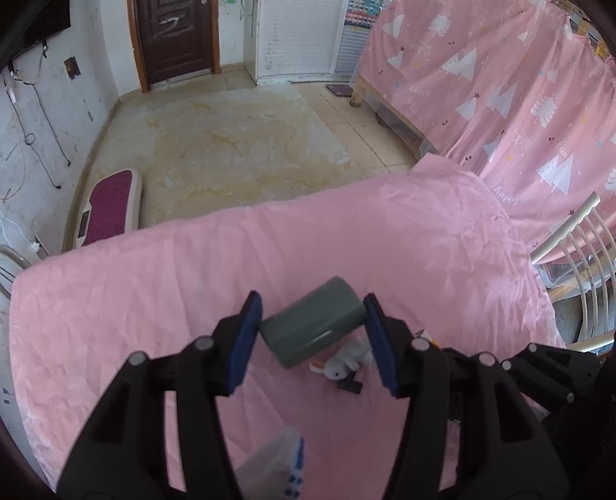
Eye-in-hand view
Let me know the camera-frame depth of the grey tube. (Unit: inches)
I'd say 4.0 in.
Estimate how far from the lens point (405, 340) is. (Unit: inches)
I'd estimate 3.1 in.
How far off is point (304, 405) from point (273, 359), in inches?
Roughly 1.3 in in a straight line.
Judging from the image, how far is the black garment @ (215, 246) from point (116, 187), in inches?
I can't spot any black garment.
